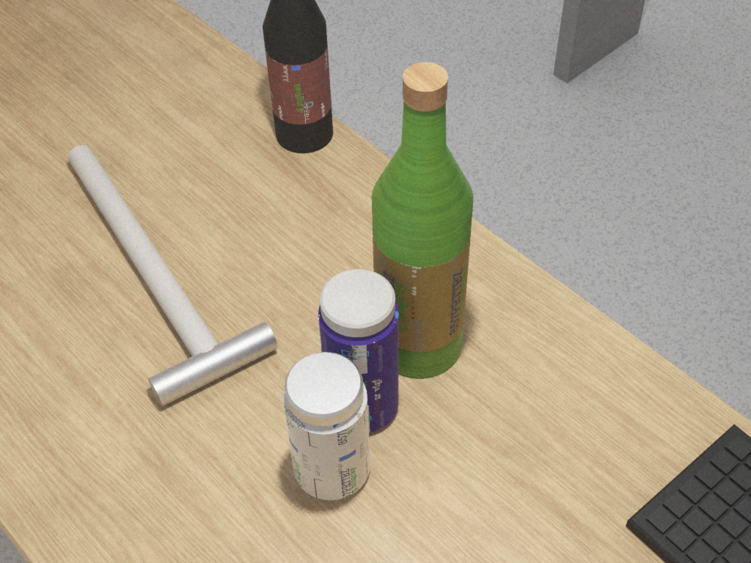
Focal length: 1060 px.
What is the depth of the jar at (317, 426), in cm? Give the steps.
Real size ≈ 5.9 cm
Edges: (286, 428), (368, 423)
Apparent size = √((368 - 286)² + (428 - 423)²) = 82 px
Depth = focal length × real size / apparent size = 1060 × 5.9 / 82 = 76.3 cm
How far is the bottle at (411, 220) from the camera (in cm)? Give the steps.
Real size ≈ 7.3 cm
Edges: (372, 220), (471, 220)
Apparent size = 471 - 372 = 99 px
Depth = focal length × real size / apparent size = 1060 × 7.3 / 99 = 78.2 cm
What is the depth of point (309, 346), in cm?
93.7
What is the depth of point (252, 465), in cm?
86.3
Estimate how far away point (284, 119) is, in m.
1.06
